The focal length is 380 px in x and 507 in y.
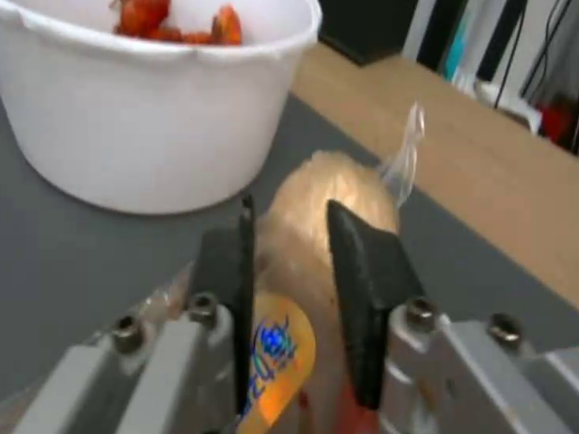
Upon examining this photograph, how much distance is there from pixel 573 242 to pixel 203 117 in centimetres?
32.5

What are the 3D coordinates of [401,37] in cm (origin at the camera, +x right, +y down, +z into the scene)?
(15.9, -19.3, 56.3)

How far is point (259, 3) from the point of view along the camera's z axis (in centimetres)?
32.6

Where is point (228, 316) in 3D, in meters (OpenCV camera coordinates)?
(-0.014, 0.016, 0.085)

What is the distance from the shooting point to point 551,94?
2340 millimetres

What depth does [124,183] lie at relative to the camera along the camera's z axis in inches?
8.69

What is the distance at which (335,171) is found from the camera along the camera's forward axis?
20.6 centimetres

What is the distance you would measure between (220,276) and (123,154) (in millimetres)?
140

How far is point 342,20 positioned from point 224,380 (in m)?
0.47

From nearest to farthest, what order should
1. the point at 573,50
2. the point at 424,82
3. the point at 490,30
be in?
the point at 424,82, the point at 490,30, the point at 573,50

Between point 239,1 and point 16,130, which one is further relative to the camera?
point 239,1

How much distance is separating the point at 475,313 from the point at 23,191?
0.955 ft

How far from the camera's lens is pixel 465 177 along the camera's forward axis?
14.65 inches

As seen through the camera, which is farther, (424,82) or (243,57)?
(424,82)

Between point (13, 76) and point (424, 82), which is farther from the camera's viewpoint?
point (424, 82)

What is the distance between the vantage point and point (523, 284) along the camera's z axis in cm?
28.5

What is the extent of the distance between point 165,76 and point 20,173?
12.5 centimetres

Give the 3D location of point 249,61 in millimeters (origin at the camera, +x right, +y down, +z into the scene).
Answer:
(-21, -61, 200)

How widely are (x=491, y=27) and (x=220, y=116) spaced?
3.800 feet

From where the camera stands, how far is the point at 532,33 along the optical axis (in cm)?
140.7

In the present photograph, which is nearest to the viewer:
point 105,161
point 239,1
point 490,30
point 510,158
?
point 105,161

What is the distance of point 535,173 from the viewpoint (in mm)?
418

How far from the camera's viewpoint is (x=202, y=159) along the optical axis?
8.91 inches
